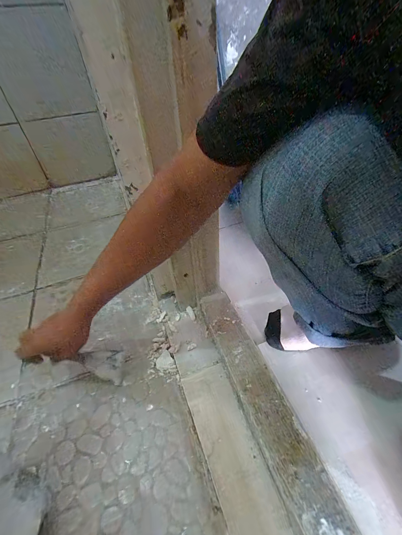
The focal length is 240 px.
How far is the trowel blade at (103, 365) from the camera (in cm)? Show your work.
Endpoints: (76, 360), (124, 360)
Actual span ~ 9.2 cm
Span in pixels = 124 - 76 = 48 px
Distance from the camera = focal length * actual span / span in pixels = 240 * 9.2 / 48 = 46.0 cm
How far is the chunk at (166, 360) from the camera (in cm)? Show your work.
Endpoints: (164, 350), (174, 368)
Actual span ~ 4.2 cm
Span in pixels = sqrt((174 - 164)**2 + (368 - 350)**2) = 21 px
Distance from the camera = focal length * actual span / span in pixels = 240 * 4.2 / 21 = 48.0 cm
